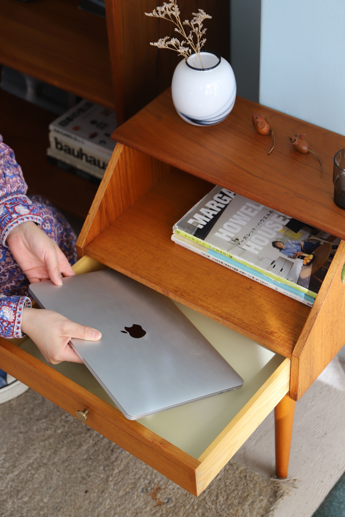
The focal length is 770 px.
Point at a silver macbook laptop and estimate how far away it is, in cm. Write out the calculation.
Location: (137, 343)
Edges: (46, 281), (215, 394)
Apparent size = √((215 - 46)² + (394 - 281)²) = 203 px
True size ≈ 28.6 cm
Distance = focal length · true size / apparent size = 770 · 28.6 / 203 = 108.5 cm
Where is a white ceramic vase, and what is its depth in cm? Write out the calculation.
Location: (204, 89)
Edges: (200, 125), (207, 51)
Apparent size = √((207 - 200)² + (125 - 51)²) = 74 px
True size ≈ 10.6 cm
Distance = focal length · true size / apparent size = 770 · 10.6 / 74 = 110.3 cm
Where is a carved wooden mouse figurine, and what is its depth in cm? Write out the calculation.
Location: (263, 127)
Edges: (254, 113), (273, 148)
Apparent size = √((273 - 254)² + (148 - 113)²) = 40 px
True size ≈ 5.7 cm
Distance = focal length · true size / apparent size = 770 · 5.7 / 40 = 109.7 cm
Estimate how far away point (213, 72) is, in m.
1.084
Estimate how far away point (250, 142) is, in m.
1.119
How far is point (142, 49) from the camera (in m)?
1.251
